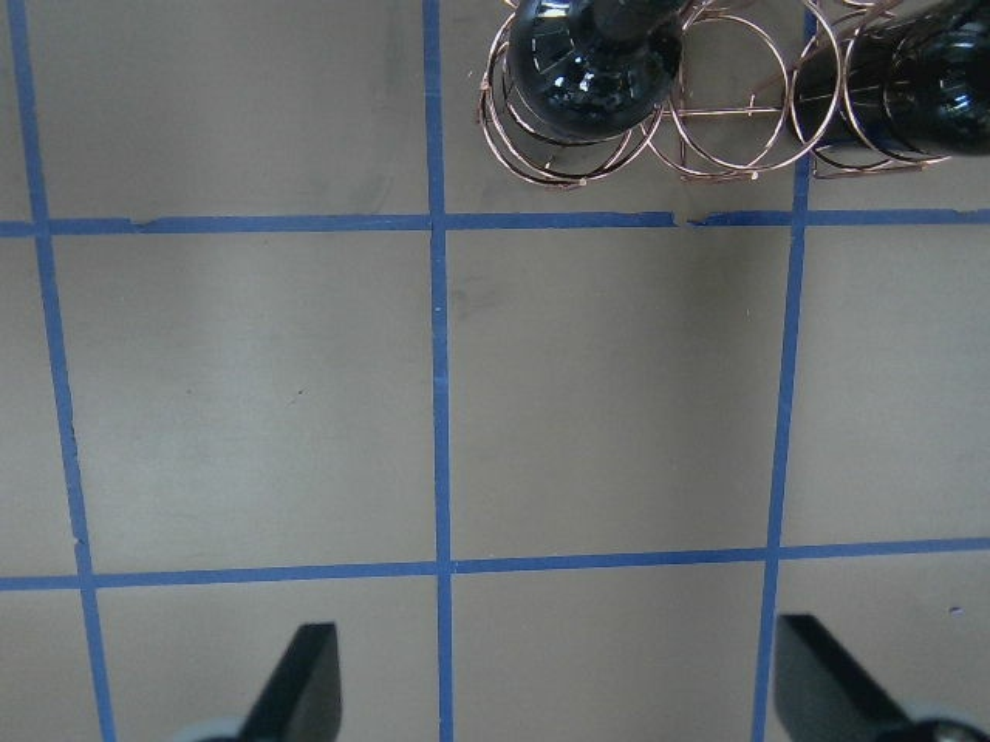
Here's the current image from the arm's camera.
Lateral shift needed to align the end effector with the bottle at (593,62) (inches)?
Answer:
Right 0.9 inches
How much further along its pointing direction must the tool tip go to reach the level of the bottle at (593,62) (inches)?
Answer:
About 4.8 inches
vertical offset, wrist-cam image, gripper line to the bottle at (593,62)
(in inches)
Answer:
Up 6.4 inches
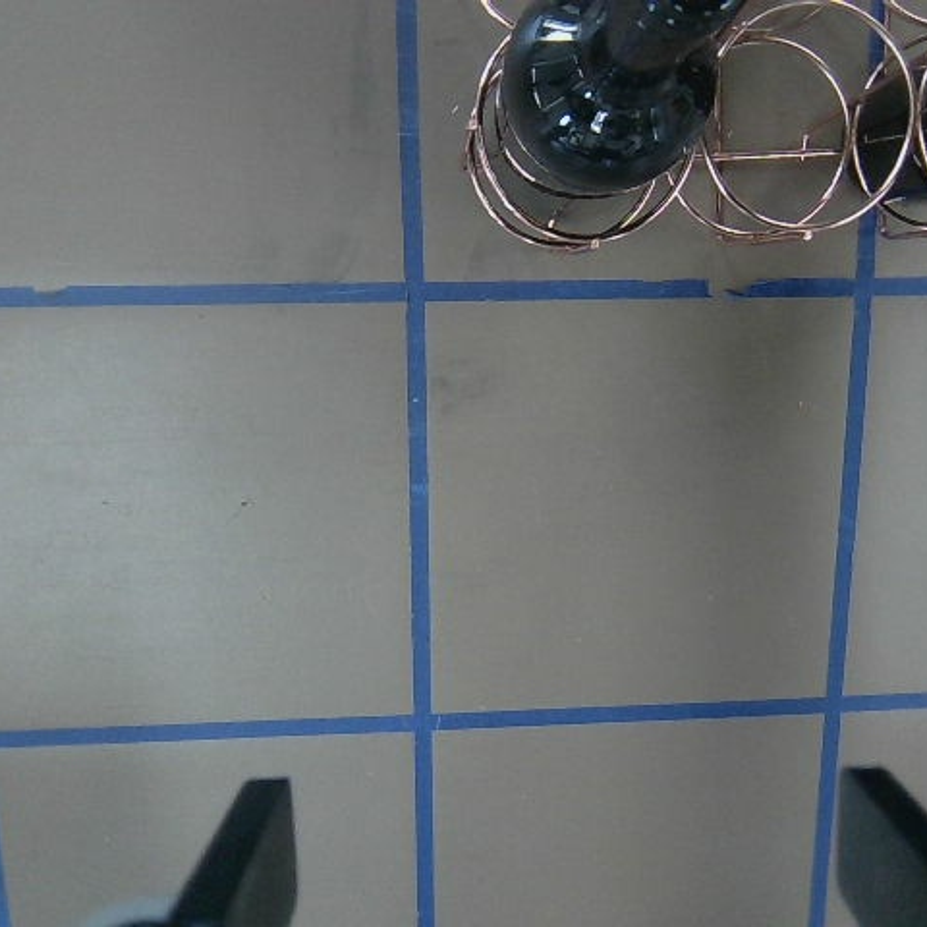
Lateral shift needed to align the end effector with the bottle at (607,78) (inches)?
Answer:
Right 0.8 inches
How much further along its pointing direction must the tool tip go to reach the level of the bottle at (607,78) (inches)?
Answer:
About 4.6 inches
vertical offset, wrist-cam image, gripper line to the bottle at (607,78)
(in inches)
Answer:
Up 6.4 inches
